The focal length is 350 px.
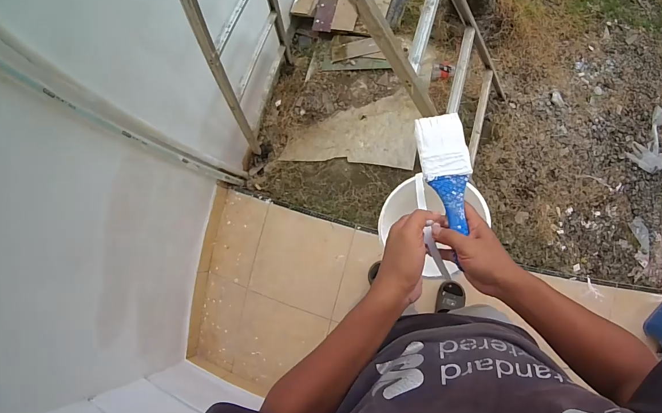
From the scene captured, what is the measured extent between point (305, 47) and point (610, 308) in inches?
79.39

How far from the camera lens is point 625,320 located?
3.722 ft

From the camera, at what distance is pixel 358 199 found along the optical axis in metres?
1.541

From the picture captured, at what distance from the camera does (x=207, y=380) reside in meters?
1.347

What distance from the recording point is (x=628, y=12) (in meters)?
1.318

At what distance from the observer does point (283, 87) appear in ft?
5.812

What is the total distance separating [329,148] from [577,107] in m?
1.234

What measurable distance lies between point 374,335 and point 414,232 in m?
0.121

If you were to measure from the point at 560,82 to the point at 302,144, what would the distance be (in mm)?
1323

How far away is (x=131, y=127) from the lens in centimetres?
93.9

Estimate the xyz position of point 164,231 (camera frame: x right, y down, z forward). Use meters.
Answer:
(-0.642, 0.109, 1.241)

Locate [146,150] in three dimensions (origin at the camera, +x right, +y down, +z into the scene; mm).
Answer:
(-618, -161, 1042)

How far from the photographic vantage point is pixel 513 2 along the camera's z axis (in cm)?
137.6

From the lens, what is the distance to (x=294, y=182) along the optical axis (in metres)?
1.615

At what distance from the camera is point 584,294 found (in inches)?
47.23

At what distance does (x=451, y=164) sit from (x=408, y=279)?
0.170m

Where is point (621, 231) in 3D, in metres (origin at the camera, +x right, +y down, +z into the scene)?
(1.332, 0.162, 1.235)
